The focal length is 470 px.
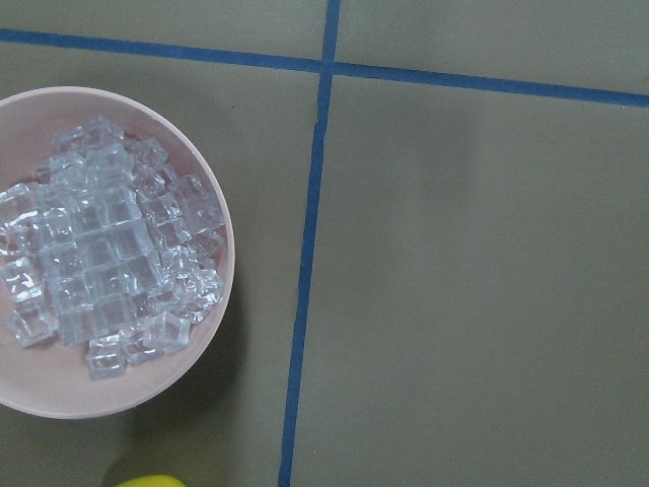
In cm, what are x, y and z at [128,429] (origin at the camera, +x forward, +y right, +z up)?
(38.5, -16.3, -15.5)

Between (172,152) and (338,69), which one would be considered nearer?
(172,152)

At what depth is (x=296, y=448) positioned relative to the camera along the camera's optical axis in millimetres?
387

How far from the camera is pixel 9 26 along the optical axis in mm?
374

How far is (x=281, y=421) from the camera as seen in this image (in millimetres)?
386

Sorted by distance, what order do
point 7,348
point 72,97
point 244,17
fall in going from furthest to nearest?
point 244,17
point 7,348
point 72,97

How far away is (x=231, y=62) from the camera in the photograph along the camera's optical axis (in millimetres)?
376

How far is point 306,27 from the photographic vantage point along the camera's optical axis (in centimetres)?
37.6

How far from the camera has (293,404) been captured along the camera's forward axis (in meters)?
0.39

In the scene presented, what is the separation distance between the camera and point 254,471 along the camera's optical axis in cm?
38.7

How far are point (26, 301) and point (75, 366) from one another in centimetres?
5.7

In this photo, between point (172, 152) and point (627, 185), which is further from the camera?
point (627, 185)

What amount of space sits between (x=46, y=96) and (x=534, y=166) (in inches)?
13.94

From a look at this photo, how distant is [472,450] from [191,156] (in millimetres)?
320

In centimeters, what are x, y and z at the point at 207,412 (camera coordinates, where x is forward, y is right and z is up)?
(38.6, -9.7, -14.0)

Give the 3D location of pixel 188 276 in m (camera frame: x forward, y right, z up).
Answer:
(0.328, -0.096, -0.024)

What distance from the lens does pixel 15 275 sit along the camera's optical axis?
32.9 cm

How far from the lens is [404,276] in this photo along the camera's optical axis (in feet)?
1.26

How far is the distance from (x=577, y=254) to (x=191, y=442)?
0.35 metres

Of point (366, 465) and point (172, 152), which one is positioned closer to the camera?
point (172, 152)

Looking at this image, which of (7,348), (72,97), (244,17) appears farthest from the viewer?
(244,17)

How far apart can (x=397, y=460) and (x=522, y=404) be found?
11.4cm

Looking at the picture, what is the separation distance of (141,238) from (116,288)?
38 millimetres
